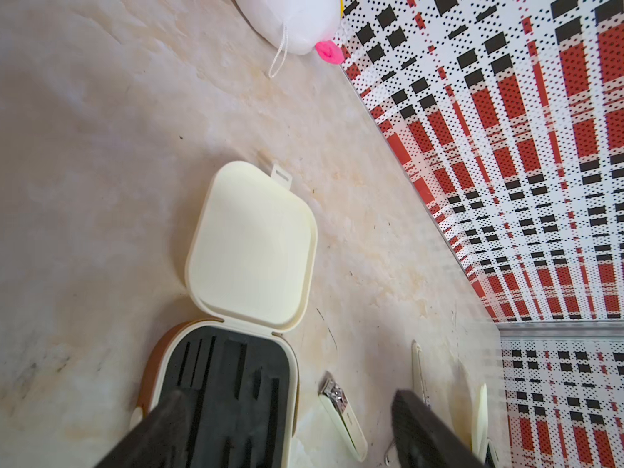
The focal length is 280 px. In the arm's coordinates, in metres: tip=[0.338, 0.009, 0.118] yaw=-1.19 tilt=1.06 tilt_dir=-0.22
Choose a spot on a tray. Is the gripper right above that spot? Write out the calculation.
Tray: pixel (227, 398)
Spot straight below the gripper: (174, 385)
Gap right in the image ~ 0.037 m
Gap up in the image ~ -0.009 m
Image right, in the arm's axes = (cos(yaw), sin(yaw)) = (cos(-1.19), sin(-1.19)) = (0.372, -0.928)
Image up, in the arm's axes = (-sin(yaw), cos(yaw)) = (0.928, 0.372)
Move = gap right * image right + gap up * image up = 0.037 * (0.372, -0.928) + (-0.009) * (0.928, 0.372) = (0.005, -0.038) m
Target = tip + move = (0.338, 0.009) + (0.005, -0.038) = (0.343, -0.029) m
Distance to move = sqrt(0.005**2 + (-0.038)**2) = 0.038 m
Lined up (within 0.02 m)? 0.038 >= 0.02, so no
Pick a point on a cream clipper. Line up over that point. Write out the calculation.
Cream clipper: pixel (343, 415)
Spot straight below the gripper: (174, 385)
Gap right in the image ~ 0.165 m
Gap up in the image ~ -0.036 m
Image right, in the arm's axes = (cos(yaw), sin(yaw)) = (cos(-1.19), sin(-1.19)) = (0.372, -0.928)
Image up, in the arm's axes = (-sin(yaw), cos(yaw)) = (0.928, 0.372)
Move = gap right * image right + gap up * image up = 0.165 * (0.372, -0.928) + (-0.036) * (0.928, 0.372) = (0.028, -0.167) m
Target = tip + move = (0.338, 0.009) + (0.028, -0.167) = (0.366, -0.158) m
Distance to move = sqrt(0.028**2 + (-0.167)**2) = 0.169 m
Lined up before the move (within 0.02 m)? 0.169 >= 0.02, so no
